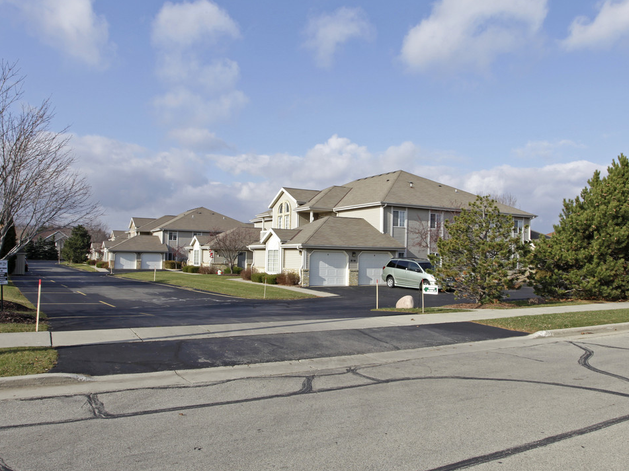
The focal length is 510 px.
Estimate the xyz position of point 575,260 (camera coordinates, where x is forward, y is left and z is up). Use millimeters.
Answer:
(20060, -10334, -995)

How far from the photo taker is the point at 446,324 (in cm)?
1357

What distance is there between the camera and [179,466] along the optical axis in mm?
4541

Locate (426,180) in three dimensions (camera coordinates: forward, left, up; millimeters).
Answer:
(42106, -9314, 4540)

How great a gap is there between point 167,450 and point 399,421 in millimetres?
2566

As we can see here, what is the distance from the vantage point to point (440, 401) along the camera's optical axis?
670 cm

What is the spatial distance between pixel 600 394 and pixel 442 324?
6.47 meters

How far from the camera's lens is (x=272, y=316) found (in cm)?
1556

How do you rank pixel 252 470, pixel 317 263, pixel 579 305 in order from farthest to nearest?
pixel 317 263 > pixel 579 305 > pixel 252 470

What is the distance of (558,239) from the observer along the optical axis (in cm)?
2094

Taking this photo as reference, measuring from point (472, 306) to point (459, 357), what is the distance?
30.8 feet

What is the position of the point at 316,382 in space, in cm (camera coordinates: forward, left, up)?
(781, -3, -225)

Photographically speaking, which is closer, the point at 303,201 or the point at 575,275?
the point at 575,275

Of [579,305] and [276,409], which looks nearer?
[276,409]

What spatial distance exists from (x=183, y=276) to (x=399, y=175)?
64.7ft

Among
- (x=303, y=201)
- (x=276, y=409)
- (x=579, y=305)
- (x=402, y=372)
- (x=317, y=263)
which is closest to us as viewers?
(x=276, y=409)

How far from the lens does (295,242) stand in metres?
31.7

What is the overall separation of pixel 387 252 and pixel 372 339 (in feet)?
73.6

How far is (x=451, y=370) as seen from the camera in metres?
8.60

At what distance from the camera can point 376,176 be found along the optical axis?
4346 cm

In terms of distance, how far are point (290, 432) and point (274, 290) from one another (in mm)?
22715

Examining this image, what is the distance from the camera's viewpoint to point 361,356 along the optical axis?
990 centimetres
